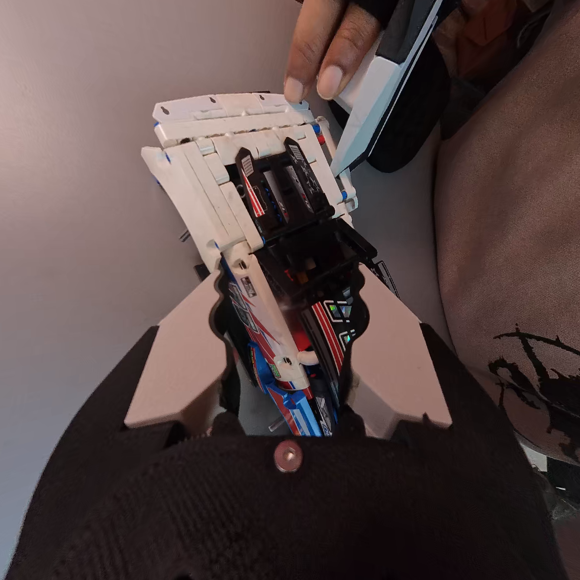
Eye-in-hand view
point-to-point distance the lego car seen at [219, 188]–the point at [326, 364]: 105 mm
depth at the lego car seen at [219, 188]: 126 mm
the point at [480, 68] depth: 1462 mm
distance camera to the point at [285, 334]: 127 mm
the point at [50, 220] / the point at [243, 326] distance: 120 mm
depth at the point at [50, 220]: 133 mm
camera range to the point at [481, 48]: 1463 mm
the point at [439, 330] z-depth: 299 mm
